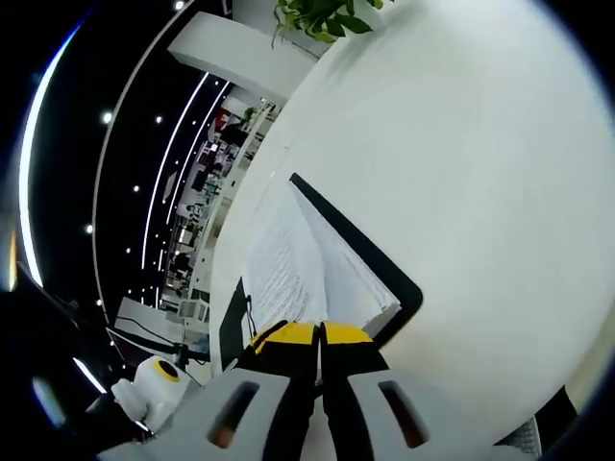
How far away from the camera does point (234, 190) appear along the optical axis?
7.438 ft

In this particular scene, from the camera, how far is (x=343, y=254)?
17.4cm

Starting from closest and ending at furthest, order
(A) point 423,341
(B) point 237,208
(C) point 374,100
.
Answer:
(A) point 423,341 < (C) point 374,100 < (B) point 237,208

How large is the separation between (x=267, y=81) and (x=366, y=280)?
280.5 centimetres

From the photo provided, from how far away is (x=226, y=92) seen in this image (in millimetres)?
4958

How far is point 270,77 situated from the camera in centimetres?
197.7

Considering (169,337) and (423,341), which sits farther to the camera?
(169,337)

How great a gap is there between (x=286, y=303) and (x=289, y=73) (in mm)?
2875

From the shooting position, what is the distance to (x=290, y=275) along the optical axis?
23.5cm

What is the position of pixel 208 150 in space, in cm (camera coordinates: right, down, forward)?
(-268.8, -214.1, 425.9)

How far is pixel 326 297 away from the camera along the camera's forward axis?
0.170m

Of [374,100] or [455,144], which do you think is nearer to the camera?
[455,144]

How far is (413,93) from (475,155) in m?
0.122

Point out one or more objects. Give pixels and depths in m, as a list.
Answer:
- top page (280, 265): 0.266 m

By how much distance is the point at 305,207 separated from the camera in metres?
0.270

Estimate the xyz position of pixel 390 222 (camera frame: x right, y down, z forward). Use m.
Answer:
(0.060, -0.011, 0.153)

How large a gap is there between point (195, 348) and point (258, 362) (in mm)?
4473

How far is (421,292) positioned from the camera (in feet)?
0.368
